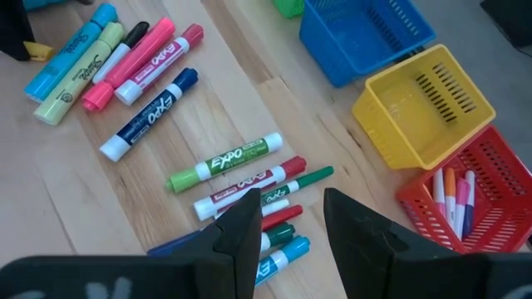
Prompt: How much distance separates the camera from the yellow bin at 421,107?
Response: 0.371 metres.

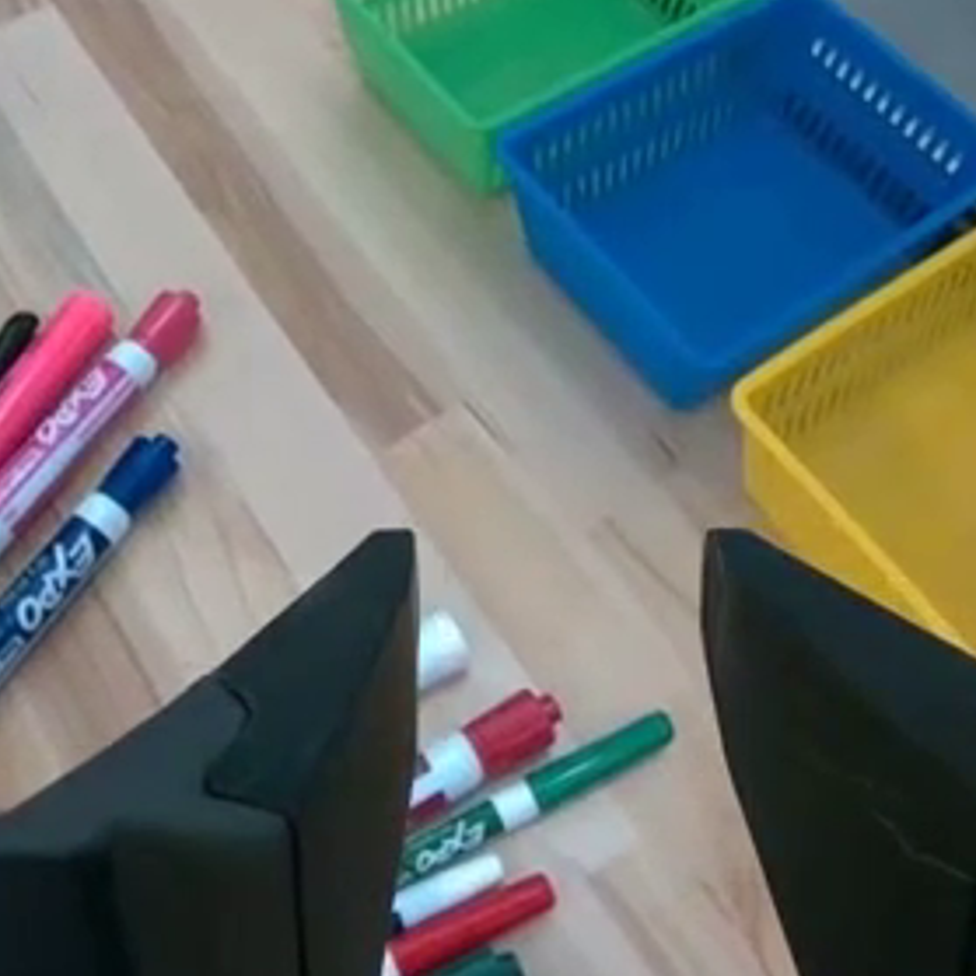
Prompt: How much distance separates the camera from the blue bin at 753,169?
Response: 0.455 metres.

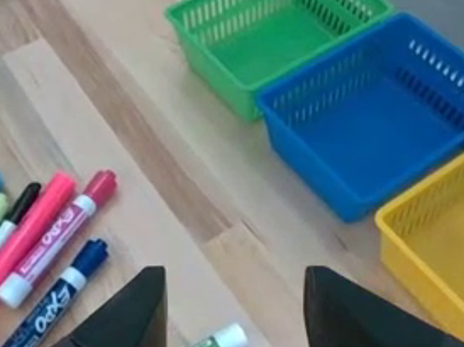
Prompt: How much distance separates the camera from the blue bin at 390,104?
Response: 0.450 metres.

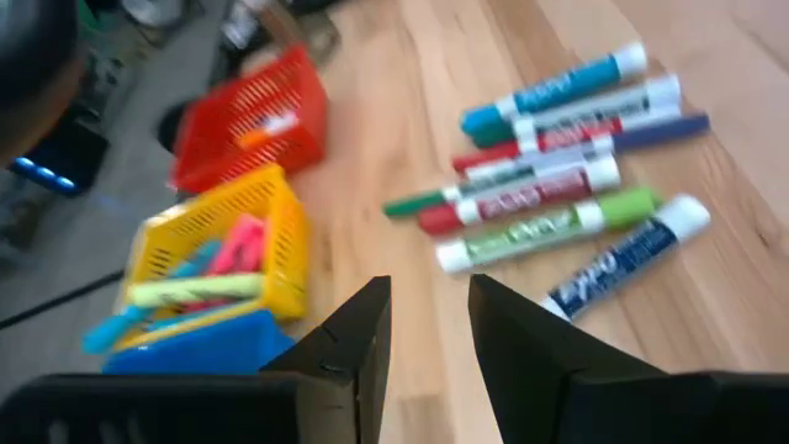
Prompt: How much distance separates the camera from the green marker at 612,211?
Response: 0.208 metres.

